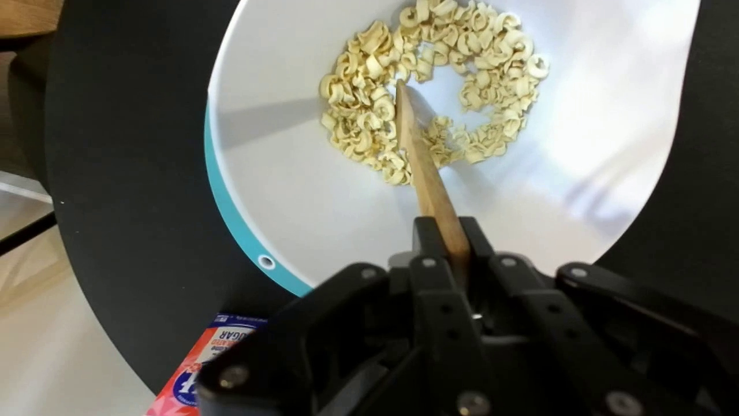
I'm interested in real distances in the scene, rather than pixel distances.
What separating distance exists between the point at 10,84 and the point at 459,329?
1112mm

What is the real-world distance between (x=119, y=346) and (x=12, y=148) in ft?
4.296

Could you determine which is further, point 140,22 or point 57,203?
point 57,203

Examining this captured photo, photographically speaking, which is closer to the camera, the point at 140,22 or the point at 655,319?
the point at 655,319

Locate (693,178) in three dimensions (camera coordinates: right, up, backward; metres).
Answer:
(0.307, 0.029, -0.405)

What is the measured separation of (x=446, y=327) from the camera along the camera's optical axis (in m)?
0.092

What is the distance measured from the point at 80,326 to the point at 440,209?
1202 mm

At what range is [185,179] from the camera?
51.3cm

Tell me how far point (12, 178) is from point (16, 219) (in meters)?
0.281

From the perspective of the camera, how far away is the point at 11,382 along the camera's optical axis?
0.922 metres

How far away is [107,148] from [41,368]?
29.56 inches

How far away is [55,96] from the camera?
1.620ft

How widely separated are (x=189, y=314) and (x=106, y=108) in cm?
30.1

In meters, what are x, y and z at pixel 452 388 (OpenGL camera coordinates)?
(0.014, -0.031, -0.073)

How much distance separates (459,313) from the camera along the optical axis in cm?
9.7

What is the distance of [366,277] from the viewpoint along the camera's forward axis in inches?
4.67

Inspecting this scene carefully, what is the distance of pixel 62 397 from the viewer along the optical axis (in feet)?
2.975

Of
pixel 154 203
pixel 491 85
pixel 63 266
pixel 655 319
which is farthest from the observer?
pixel 63 266

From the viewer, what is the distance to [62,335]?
3.379 ft

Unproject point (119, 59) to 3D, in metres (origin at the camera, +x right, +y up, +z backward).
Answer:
(-0.272, 0.161, -0.457)

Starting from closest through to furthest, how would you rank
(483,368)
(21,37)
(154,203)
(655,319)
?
1. (483,368)
2. (655,319)
3. (154,203)
4. (21,37)

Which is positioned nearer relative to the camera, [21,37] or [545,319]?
[545,319]

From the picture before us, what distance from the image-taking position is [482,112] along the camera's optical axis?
1.260 ft
